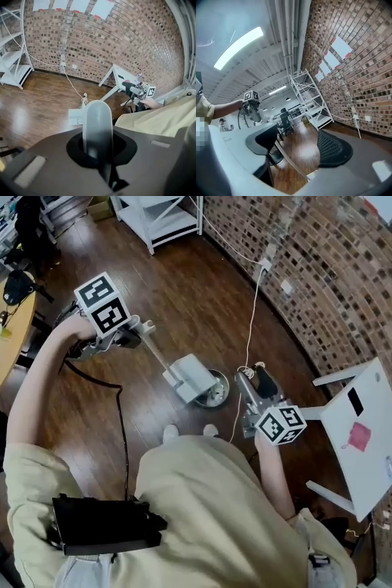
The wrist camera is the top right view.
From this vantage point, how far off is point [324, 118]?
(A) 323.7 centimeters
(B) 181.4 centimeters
B
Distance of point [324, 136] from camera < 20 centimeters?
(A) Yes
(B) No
A
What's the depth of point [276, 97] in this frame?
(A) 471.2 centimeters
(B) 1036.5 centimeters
A
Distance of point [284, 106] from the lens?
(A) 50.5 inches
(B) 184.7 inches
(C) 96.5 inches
B
